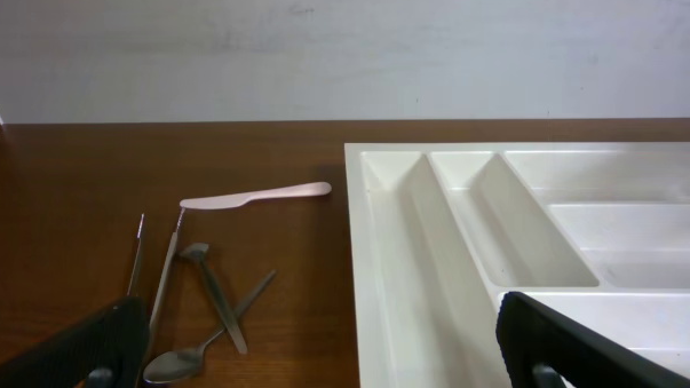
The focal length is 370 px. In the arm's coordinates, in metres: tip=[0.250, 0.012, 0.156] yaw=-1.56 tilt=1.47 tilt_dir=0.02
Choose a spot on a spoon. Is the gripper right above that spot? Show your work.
Spoon: at (175, 365)
Where the gripper would land: below the image
Gap right in the image ≈ -0.107 m
Gap up in the image ≈ 0.088 m
Image right, in the arm's axes = (cos(yaw), sin(yaw)) = (cos(-1.56), sin(-1.56)) = (0.011, -1.000)
Image up, in the arm's axes = (-sin(yaw), cos(yaw)) = (1.000, 0.011)
Move = gap right × image right + gap up × image up = -0.107 × (0.011, -1.000) + 0.088 × (1.000, 0.011) = (0.087, 0.108) m
Goal = tip + move = (0.250, 0.012) + (0.087, 0.108) = (0.337, 0.120) m
Distance to move = √(0.087² + 0.108²) = 0.139 m
Lined up (within 0.02 m)? 0.139 ≥ 0.02, so no
